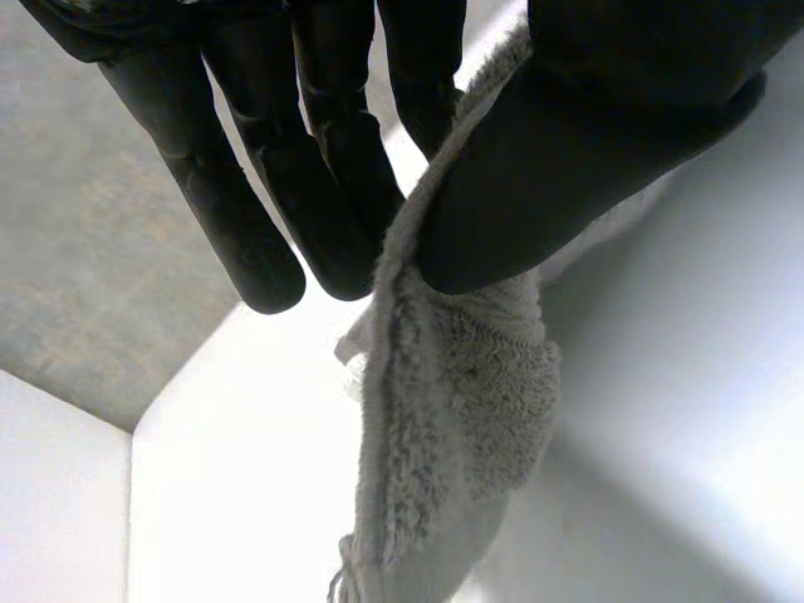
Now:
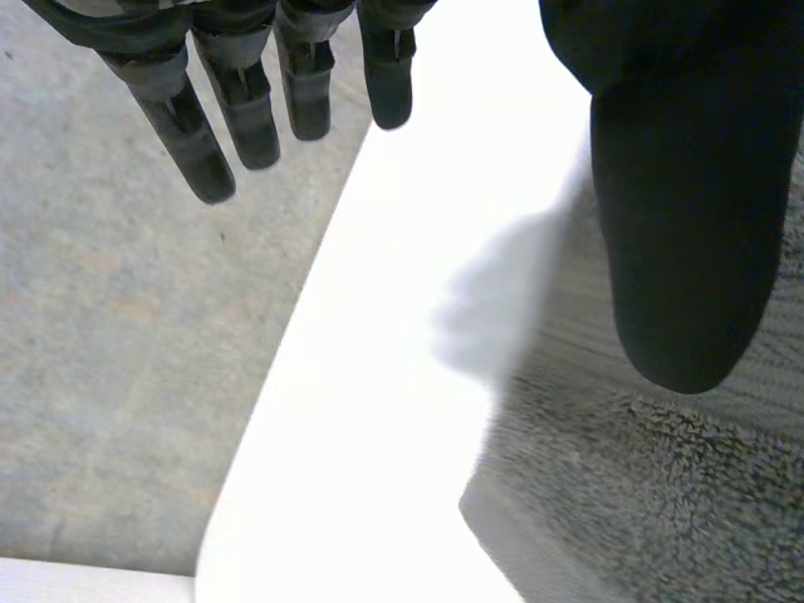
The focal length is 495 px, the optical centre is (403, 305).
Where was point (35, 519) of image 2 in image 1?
[32, 352]
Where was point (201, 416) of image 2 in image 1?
[177, 320]
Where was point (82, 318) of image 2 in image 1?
[118, 220]
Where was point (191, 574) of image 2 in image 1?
[130, 432]
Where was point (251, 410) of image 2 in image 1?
[215, 328]
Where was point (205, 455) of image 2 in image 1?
[169, 349]
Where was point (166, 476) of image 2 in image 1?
[136, 355]
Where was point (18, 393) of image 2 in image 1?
[54, 257]
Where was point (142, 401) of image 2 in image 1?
[139, 294]
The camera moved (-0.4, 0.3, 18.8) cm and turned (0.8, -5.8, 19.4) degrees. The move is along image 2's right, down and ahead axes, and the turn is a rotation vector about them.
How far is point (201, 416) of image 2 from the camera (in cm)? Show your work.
In image 1: (177, 320)
Lens distortion: small
Corrected for the turn = (177, 320) rotated by (-0.8, 5.8, -19.4) degrees = (252, 389)
Parallax in x = 252 - 201 = 51 px
Pixels from centre = 252 - 403 = -151 px
Depth = (focal length * move right - pixels from centre * move ahead) / parallax = (495 * (-0.4) - (-151) * 18.8) / 51 = (-198 - (-2838.8)) / 51 = 2640.8 / 51 = 51.8 cm
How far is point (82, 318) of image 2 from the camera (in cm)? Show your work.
In image 1: (118, 220)
Lens distortion: small
Corrected for the turn = (118, 220) rotated by (-0.8, 5.8, -19.4) degrees = (171, 317)
Parallax in x = 171 - 82 = 89 px
Pixels from centre = 171 - 403 = -232 px
Depth = (focal length * move right - pixels from centre * move ahead) / parallax = (495 * (-0.4) - (-232) * 18.8) / 89 = (-198 - (-4361.6)) / 89 = 4163.6 / 89 = 46.8 cm
